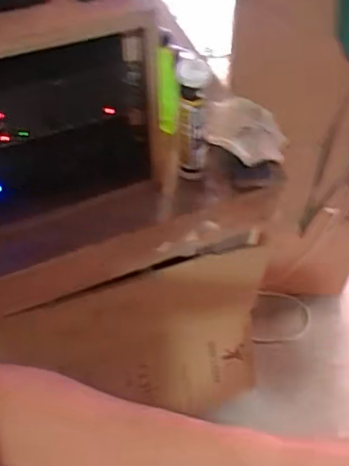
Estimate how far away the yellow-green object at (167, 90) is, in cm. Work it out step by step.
Opposite edges: (167, 46), (169, 134)
Physical span: about 15.1 cm
Apparent span = sqrt((169 - 167)^2 + (134 - 46)^2) = 88 px
Focal length: about 570 px
Distance = focal length * physical span / apparent span = 570 * 15.1 / 88 = 97.8 cm
